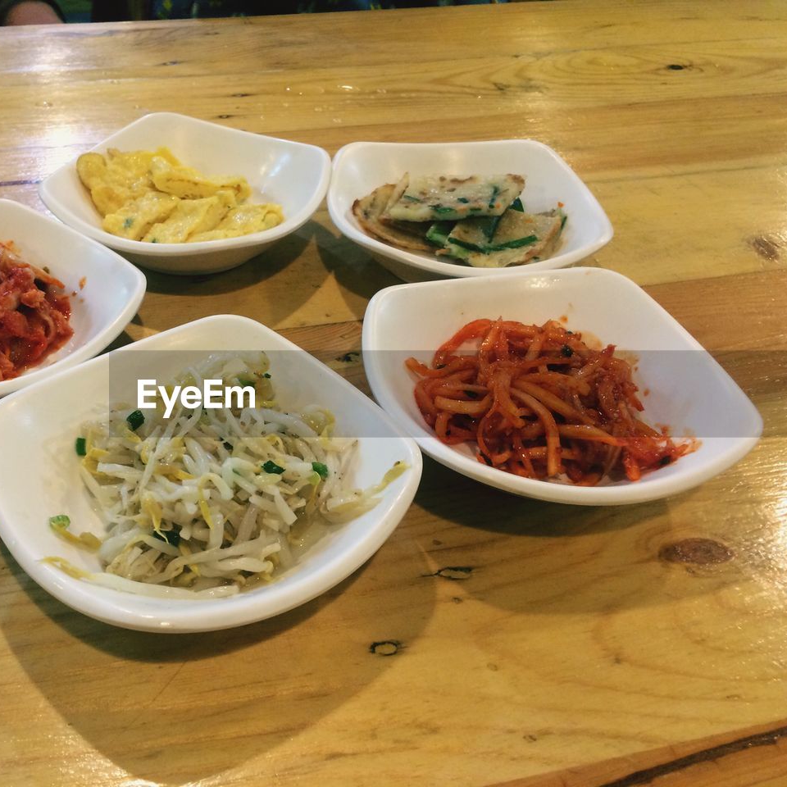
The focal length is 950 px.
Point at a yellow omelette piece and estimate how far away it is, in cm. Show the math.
Position in the image: (194, 182)
Endpoints: (150, 173), (251, 192)
Size in pixels = √((251 − 150)² + (192 − 173)²) = 103 px
True size ≈ 4.2 cm
Depth = focal length × true size / size in pixels = 950 × 4.2 / 103 = 38.7 cm
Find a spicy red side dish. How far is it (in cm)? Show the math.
Position in the image: (539, 404)
Endpoints: (405, 362), (689, 450)
Size in pixels = √((689 − 405)² + (450 − 362)²) = 297 px
True size ≈ 9.3 cm
Depth = focal length × true size / size in pixels = 950 × 9.3 / 297 = 29.7 cm
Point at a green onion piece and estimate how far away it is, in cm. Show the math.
Position in the image: (494, 246)
Endpoints: (450, 243), (537, 239)
Size in pixels = √((537 − 450)² + (243 − 239)²) = 87 px
True size ≈ 3.3 cm
Depth = focal length × true size / size in pixels = 950 × 3.3 / 87 = 36.0 cm
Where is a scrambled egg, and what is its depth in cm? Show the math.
Position in the image: (169, 198)
Endpoints: (81, 179), (280, 221)
Size in pixels = √((280 − 81)² + (221 − 179)²) = 203 px
True size ≈ 8.2 cm
Depth = focal length × true size / size in pixels = 950 × 8.2 / 203 = 38.4 cm
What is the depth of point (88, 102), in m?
0.48
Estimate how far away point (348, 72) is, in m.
0.52
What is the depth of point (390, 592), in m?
0.28
